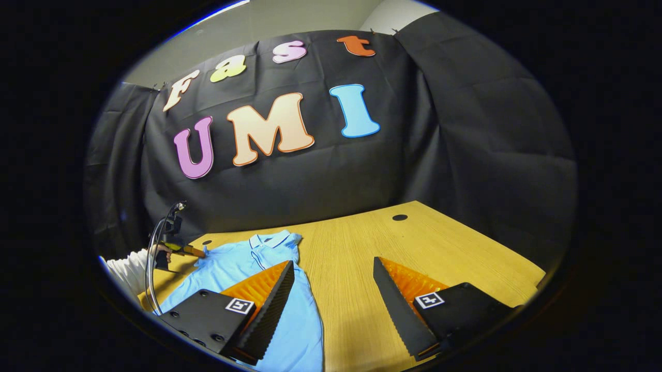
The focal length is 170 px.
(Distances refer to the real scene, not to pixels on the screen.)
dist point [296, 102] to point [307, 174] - 0.365 m
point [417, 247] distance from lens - 0.345 m
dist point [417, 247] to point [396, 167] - 0.424 m
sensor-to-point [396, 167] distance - 0.664 m
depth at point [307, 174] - 0.652 m
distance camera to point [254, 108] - 0.594 m
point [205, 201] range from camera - 0.633 m
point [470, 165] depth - 0.519 m
